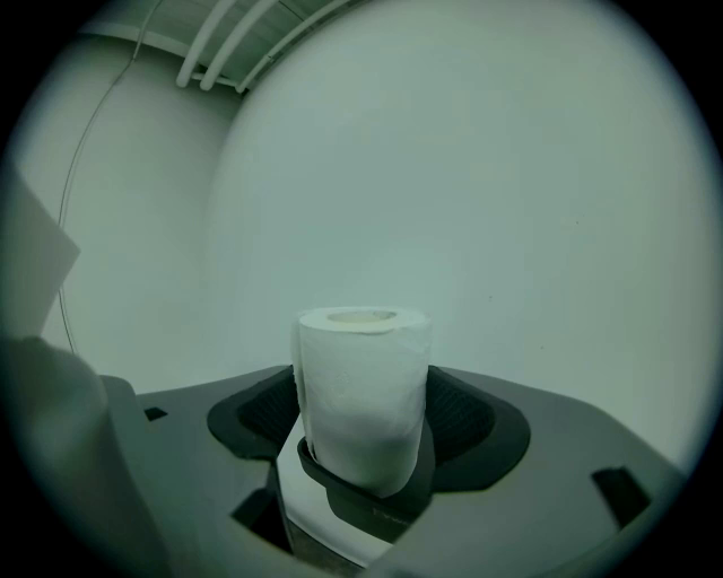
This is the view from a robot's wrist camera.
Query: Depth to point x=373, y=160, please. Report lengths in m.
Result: About 0.182m from the camera.
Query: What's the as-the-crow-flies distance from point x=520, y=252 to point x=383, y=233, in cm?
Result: 13.3cm
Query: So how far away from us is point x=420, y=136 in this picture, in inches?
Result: The depth is 6.3in.
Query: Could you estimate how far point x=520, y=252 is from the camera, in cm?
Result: Close to 12.0cm.
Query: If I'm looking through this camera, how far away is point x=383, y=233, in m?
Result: Depth: 0.171m.
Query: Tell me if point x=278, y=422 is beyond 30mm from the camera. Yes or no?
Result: Yes
